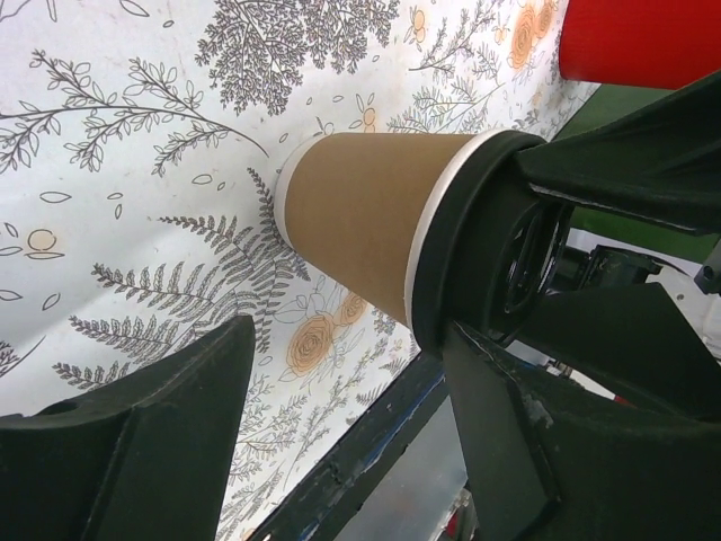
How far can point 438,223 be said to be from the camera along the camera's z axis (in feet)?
0.451

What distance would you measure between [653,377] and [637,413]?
12.0 cm

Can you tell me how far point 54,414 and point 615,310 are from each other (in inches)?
8.04

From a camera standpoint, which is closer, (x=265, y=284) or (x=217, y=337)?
(x=217, y=337)

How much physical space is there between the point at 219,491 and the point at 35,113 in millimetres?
116

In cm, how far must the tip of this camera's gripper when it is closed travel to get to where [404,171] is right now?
5.7

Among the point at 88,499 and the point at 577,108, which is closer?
the point at 88,499

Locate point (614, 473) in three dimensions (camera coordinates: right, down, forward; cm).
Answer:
(3.2, 2.4, 5.3)

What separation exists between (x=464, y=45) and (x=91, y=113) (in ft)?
0.775

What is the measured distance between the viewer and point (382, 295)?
16.0 cm

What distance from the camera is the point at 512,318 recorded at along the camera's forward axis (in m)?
0.167

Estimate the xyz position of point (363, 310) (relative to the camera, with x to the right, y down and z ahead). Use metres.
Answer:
(0.008, 0.024, 0.302)

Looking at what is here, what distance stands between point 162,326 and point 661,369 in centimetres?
20.1

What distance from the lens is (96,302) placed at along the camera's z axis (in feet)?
0.514

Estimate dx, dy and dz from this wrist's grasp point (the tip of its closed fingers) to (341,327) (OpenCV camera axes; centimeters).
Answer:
(-0.5, 1.6, 13.9)

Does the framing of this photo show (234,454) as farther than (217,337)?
Yes

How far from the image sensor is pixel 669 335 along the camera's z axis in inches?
7.11

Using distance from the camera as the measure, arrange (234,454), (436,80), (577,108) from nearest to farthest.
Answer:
(234,454) → (436,80) → (577,108)

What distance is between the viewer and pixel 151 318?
0.176m

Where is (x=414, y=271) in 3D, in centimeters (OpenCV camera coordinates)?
(2.0, -0.1, 14.3)

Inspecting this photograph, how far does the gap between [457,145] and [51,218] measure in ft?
0.437

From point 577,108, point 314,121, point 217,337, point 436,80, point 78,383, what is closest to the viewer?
point 217,337

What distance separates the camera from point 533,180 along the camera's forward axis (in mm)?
138

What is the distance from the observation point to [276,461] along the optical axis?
0.933 ft

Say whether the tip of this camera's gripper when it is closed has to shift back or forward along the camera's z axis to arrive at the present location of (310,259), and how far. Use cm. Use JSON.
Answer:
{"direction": "forward", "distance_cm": 5.3}

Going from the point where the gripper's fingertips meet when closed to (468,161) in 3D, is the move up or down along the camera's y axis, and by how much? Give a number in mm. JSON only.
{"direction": "up", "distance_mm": 54}

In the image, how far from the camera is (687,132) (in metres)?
0.129
